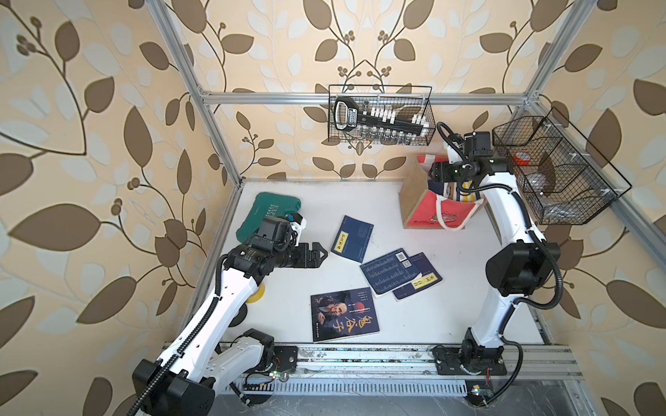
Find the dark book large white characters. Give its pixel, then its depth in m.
(334, 315), 0.822 m
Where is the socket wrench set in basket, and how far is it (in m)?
(350, 114), 0.862 m
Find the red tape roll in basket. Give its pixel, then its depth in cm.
(522, 158), 81.6 cm
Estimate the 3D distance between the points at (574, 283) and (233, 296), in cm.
94.2
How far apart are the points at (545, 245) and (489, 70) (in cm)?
66.2
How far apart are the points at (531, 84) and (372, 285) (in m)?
0.886
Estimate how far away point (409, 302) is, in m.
0.863
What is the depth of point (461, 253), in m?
0.975
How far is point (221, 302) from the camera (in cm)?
45.4
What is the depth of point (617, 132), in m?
0.634
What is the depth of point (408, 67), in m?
0.857
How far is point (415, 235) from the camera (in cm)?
102.7
